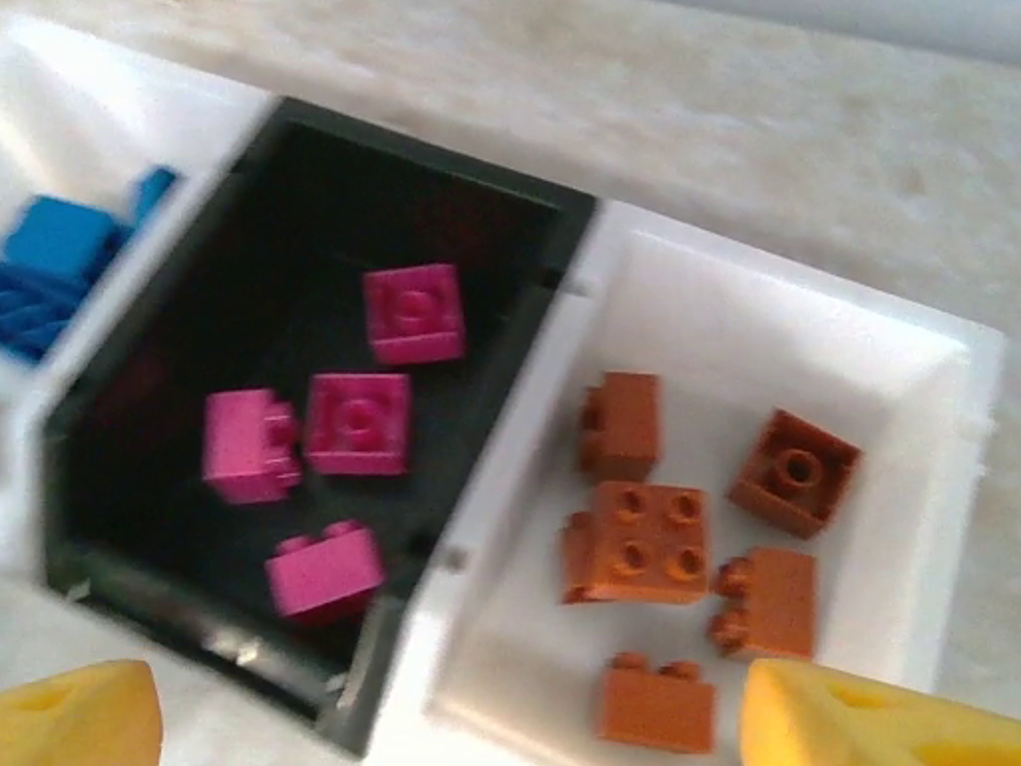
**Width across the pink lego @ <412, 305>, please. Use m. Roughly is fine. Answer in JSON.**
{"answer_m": 0.04}

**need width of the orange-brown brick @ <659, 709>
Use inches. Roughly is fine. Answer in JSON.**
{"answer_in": 1}

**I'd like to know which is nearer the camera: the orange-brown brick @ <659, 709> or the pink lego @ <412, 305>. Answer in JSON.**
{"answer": "orange-brown brick"}

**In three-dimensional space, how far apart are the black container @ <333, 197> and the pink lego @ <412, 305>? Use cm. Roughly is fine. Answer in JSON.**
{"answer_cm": 5}

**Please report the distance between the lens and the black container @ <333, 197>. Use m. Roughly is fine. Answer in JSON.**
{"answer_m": 0.29}

